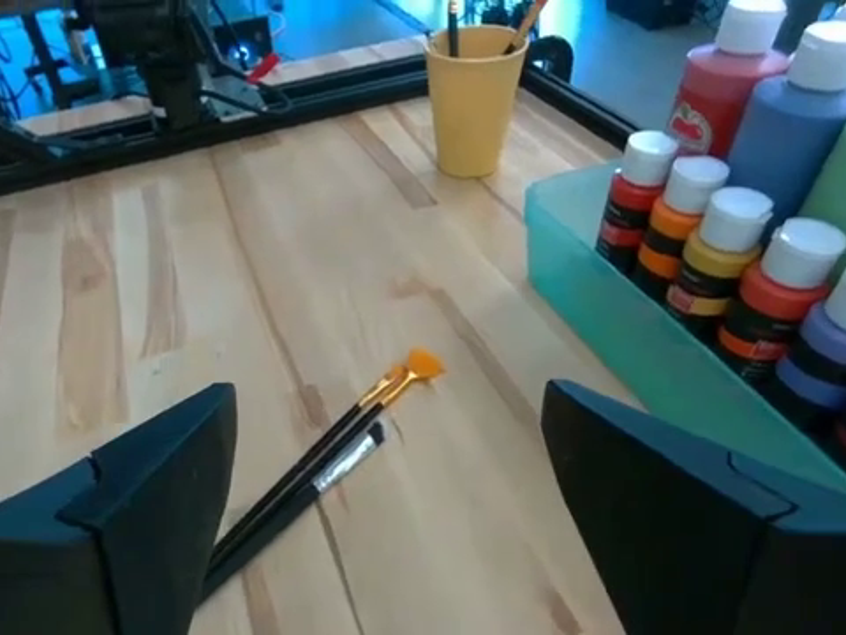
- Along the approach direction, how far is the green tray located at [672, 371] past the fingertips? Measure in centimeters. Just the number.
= 16.0
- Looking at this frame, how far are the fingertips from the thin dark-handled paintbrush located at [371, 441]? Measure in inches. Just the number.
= 8.2
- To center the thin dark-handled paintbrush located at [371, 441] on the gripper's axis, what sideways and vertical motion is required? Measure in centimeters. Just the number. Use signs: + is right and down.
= [0.1, 11.9]
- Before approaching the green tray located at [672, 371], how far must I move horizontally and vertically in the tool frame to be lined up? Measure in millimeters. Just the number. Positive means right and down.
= [150, 71]
